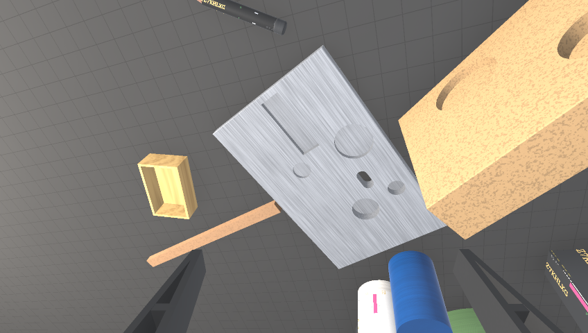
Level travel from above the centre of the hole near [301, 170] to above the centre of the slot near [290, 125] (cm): 4.8
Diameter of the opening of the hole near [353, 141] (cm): 3.4
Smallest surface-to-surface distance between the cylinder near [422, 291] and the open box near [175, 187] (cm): 23.2
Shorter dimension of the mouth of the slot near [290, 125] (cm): 1.9
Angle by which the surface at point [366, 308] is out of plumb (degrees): 0
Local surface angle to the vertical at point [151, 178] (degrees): 0
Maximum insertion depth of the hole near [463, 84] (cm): 0.6
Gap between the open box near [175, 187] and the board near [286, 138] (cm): 5.0
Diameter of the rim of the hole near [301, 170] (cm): 1.8
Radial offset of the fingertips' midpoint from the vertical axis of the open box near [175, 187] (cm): 20.9
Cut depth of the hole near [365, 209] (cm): 0.9
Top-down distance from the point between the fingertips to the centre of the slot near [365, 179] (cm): 8.2
